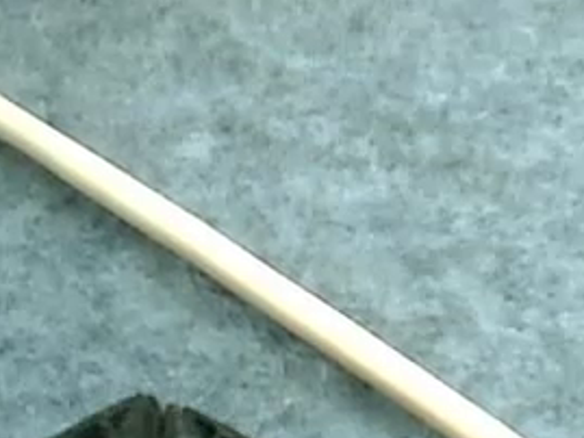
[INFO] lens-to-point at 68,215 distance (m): 0.14
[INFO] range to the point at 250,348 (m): 0.14
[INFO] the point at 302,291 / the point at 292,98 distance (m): 0.03
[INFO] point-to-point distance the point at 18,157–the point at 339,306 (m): 0.05
